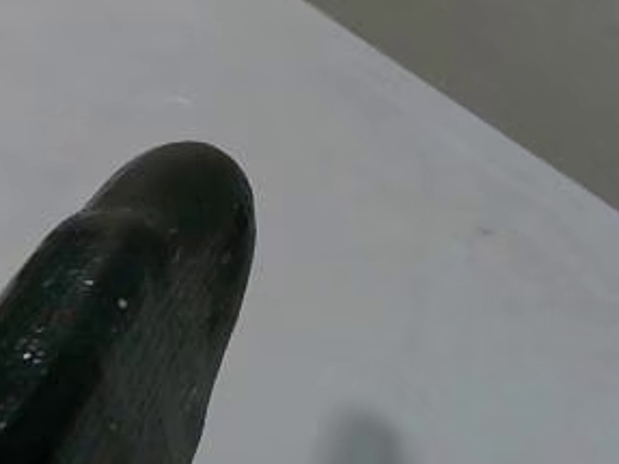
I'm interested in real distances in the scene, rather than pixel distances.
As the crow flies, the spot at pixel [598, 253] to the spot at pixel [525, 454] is 9.9 centimetres.
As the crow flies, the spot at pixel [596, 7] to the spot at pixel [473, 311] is 23.9 centimetres.
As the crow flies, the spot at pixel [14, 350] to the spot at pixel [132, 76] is 27.1 centimetres.
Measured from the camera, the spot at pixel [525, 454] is 20.7 centimetres away.
